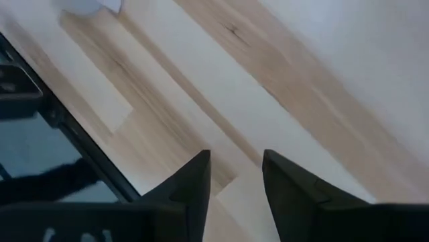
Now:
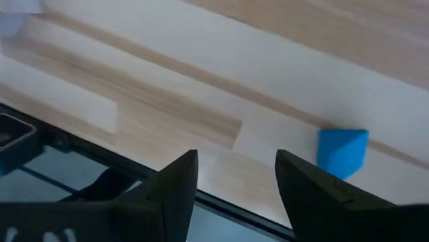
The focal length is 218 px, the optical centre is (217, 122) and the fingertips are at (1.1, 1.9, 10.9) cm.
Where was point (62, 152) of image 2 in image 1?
[48, 124]
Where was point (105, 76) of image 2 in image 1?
[138, 83]
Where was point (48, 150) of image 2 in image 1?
[38, 117]
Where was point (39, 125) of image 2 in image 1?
[46, 92]
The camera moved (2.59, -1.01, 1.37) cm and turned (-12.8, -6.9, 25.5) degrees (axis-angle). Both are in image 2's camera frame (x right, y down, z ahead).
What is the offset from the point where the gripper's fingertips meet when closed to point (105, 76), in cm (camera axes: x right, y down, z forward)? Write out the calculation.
In image 1: (138, 83)
Lens distortion: small
With the camera's turn undone = (138, 83) rotated by (12.8, 6.9, -25.5) degrees = (143, 68)
Shift in x = 143 - 105 = 38 px
Pixels from centre = 143 - 217 = -74 px
Depth = (focal length * move right - pixels from centre * move ahead) / shift = (218 * 2.59 - (-74) * 1.37) / 38 = (564.62 - (-101.38)) / 38 = 666 / 38 = 17.5 cm
Right of the camera = (x - centre x) * depth / focal length = (105 - 217) * 17.5 / 218 = -9.0 cm
Down from the camera = (y - centre y) * depth / focal length = (76 - 122) * 17.5 / 218 = -3.7 cm
Offset = (right, down, depth) - fingertips = (-9.0, -3.7, 17.5) - (1.1, 1.9, 10.9) = (-10.1, -5.6, 6.6) cm
Is that point where the fingertips would close? no
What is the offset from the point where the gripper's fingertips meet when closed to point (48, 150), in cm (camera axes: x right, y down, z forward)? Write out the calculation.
In image 1: (38, 117)
Lens distortion: small
With the camera's turn undone = (38, 117) rotated by (12.8, 6.9, -25.5) degrees = (82, 138)
Shift in x = 82 - 48 = 34 px
Pixels from centre = 82 - 217 = -135 px
Depth = (focal length * move right - pixels from centre * move ahead) / shift = (218 * 2.59 - (-135) * 1.37) / 34 = (564.62 - (-184.95)) / 34 = 749.57 / 34 = 22.0 cm
Right of the camera ~ -17.2 cm
Down from the camera ~ 2.9 cm
Offset = (right, down, depth) - fingertips = (-17.2, 2.9, 22.0) - (1.1, 1.9, 10.9) = (-18.3, 1.0, 11.1) cm
Is that point where the fingertips would close? no
